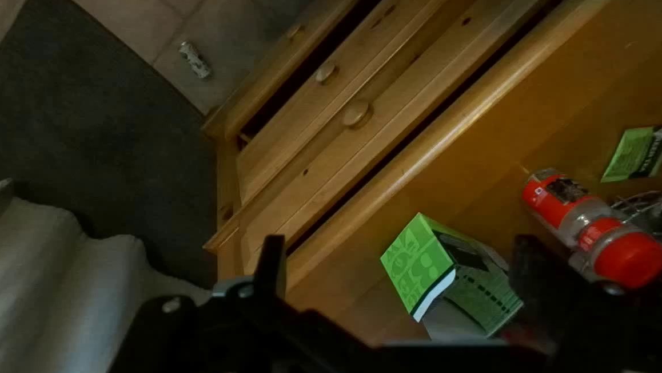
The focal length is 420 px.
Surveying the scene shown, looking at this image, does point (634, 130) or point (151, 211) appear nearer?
point (634, 130)

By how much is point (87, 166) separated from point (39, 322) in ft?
1.45

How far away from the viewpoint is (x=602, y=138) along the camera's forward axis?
1.461 ft

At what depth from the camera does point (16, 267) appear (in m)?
1.06

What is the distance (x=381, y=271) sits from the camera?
18.72 inches

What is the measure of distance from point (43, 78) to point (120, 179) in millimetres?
331

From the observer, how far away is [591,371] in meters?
0.08

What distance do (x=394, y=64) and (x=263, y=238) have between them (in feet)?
1.02

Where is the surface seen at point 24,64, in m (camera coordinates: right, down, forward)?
(-0.781, -0.309, 1.055)

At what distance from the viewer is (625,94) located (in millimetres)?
420

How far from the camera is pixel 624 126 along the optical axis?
443mm

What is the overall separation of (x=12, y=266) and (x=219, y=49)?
30.84 inches

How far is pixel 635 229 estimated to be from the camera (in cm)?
37.1

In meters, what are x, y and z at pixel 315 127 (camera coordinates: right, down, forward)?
(-0.024, -0.092, 0.665)

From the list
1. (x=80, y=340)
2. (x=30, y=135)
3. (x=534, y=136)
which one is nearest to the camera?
(x=534, y=136)

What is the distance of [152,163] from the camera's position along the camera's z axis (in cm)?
124.6

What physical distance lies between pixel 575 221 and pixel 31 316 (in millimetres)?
1185

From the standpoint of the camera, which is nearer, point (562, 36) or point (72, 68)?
point (562, 36)

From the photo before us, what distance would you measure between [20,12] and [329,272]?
105.3 cm

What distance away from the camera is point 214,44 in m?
1.16

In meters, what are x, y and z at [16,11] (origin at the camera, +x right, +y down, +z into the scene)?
(-0.759, -0.422, 1.002)

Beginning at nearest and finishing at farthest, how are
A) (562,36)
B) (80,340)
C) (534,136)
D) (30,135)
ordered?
(562,36), (534,136), (80,340), (30,135)

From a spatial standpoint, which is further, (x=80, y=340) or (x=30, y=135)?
(x=30, y=135)
